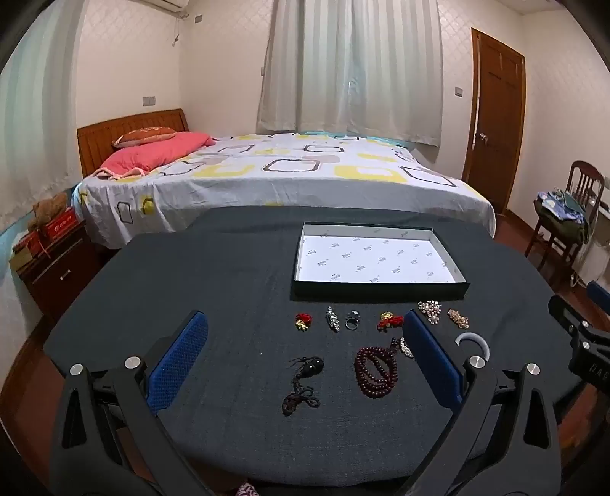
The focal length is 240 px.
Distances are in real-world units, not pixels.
- d(the spot at pixel (161, 78), the spot at pixel (201, 194)): 1760 mm.
- farthest of the spot at pixel (381, 159) and the spot at pixel (201, 194): The spot at pixel (381, 159).
- farther from viewpoint the spot at pixel (259, 266) vs the spot at pixel (309, 80): The spot at pixel (309, 80).
- less depth (the spot at pixel (161, 78) vs the spot at pixel (329, 413)): The spot at pixel (329, 413).
- the spot at pixel (327, 291) depth estimate: 370 mm.
